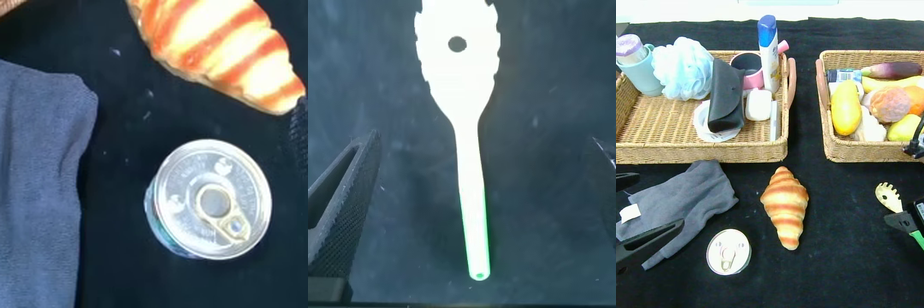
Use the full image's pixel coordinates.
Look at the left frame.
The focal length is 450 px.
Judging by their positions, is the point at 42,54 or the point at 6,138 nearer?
the point at 6,138

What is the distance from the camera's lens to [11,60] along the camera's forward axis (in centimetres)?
28.5

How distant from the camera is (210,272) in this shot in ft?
0.91

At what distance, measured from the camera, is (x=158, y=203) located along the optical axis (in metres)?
0.24

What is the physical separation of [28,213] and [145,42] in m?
0.14

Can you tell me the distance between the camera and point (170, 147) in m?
0.29

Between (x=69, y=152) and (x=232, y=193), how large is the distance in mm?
97

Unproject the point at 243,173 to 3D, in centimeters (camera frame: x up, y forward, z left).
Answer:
(-1.1, 26.0, -4.9)

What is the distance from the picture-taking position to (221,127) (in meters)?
0.31

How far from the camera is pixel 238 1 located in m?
0.29

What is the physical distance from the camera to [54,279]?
0.24 meters

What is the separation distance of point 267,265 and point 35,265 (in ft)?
0.46

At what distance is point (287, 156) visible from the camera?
0.31 metres

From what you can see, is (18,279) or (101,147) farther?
(101,147)

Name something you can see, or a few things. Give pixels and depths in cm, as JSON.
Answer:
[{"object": "can", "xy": [212, 200], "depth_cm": 25.4}]

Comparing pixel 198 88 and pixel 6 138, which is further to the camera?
pixel 198 88

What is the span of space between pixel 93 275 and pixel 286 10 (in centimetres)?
24.2

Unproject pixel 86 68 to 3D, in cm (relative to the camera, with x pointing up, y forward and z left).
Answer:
(5.8, 29.6, 4.6)
